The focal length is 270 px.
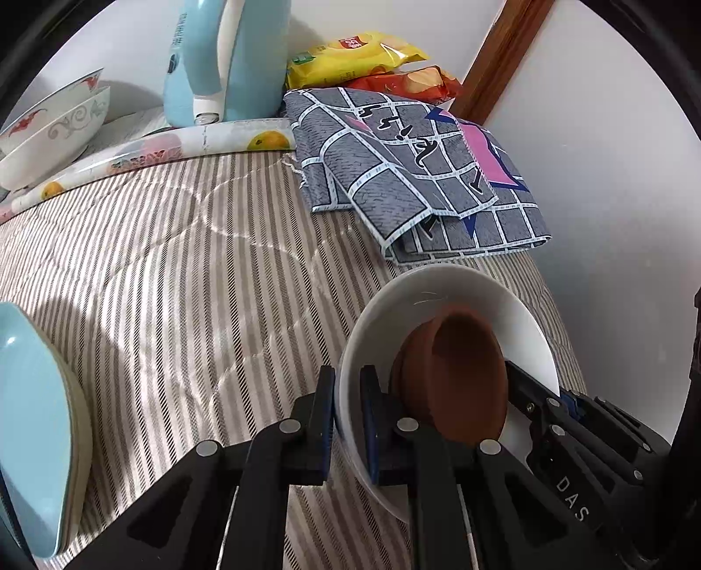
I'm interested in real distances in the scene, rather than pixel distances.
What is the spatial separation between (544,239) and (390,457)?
0.935 ft

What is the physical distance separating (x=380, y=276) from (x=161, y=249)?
0.16 meters

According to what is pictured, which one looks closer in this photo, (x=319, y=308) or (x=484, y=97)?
(x=319, y=308)

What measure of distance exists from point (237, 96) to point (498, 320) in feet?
0.95

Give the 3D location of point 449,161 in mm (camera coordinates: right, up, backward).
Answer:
(102, 142, -226)

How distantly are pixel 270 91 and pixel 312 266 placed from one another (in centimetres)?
21.2

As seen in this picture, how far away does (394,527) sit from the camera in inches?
4.36

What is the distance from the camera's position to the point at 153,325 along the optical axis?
129 mm

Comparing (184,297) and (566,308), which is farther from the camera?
(566,308)

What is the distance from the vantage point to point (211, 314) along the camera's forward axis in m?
0.14

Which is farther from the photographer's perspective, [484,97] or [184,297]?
[484,97]

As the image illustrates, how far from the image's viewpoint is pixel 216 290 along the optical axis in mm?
151

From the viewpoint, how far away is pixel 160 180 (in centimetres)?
17.7

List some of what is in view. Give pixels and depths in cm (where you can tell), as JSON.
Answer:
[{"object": "orange snack bag", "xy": [408, 83], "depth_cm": 21.2}, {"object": "white bowl", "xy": [443, 290], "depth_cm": 12.9}, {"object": "striped cloth", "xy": [175, 272], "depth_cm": 14.7}, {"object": "yellow snack bag", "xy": [351, 57]}]

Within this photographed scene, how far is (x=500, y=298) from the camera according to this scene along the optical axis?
130 mm

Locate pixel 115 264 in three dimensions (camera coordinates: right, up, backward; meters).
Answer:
(-0.161, 0.028, -0.135)

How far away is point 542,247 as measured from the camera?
35.2 centimetres

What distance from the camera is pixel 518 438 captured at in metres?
0.11
